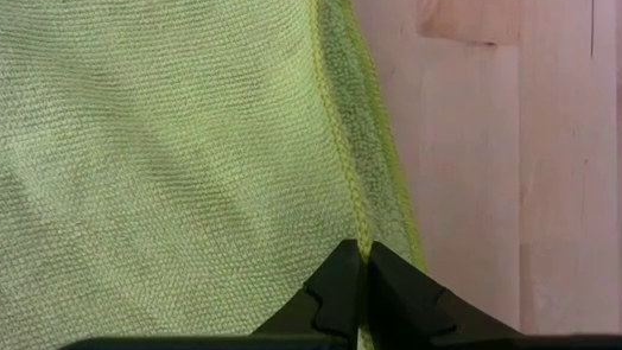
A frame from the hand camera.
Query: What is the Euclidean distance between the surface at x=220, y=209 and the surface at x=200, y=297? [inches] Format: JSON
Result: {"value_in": 1.1}
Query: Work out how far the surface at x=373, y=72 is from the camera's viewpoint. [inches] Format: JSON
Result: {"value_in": 5.4}
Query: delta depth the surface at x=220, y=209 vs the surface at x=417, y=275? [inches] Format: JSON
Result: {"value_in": 1.7}
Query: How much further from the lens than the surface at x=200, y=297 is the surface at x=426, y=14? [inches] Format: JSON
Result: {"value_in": 1.2}
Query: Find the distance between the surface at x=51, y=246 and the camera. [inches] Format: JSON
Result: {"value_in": 4.5}
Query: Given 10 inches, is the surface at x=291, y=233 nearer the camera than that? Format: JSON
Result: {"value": true}
